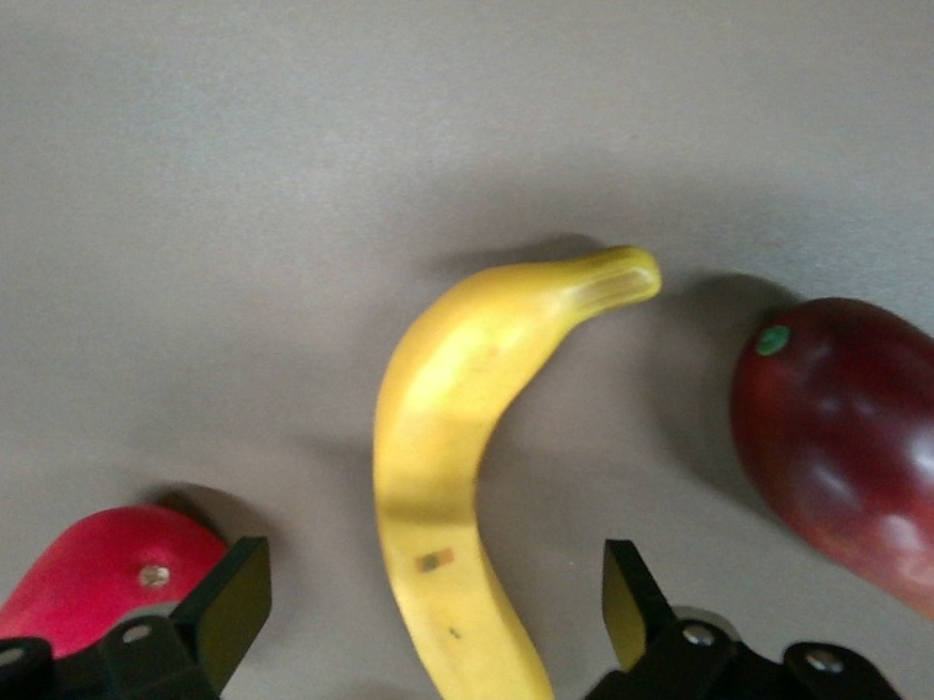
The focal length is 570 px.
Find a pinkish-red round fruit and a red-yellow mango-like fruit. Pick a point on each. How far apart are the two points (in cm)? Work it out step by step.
Pinkish-red round fruit: pixel (88, 576), depth ≈ 16.7 cm
Red-yellow mango-like fruit: pixel (847, 438), depth ≈ 13.9 cm
Offset in the image plane ≈ 21.2 cm
Depth offset = 16.7 − 13.9 = 2.8 cm
Straight-line distance = √(offset in the image plane² + depth offset²) = √(21.2² + 2.8²) = 21.4 cm
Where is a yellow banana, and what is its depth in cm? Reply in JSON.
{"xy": [445, 467], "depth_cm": 16.8}
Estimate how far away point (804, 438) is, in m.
0.145
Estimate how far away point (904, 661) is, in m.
0.212
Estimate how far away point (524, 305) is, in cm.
16.0
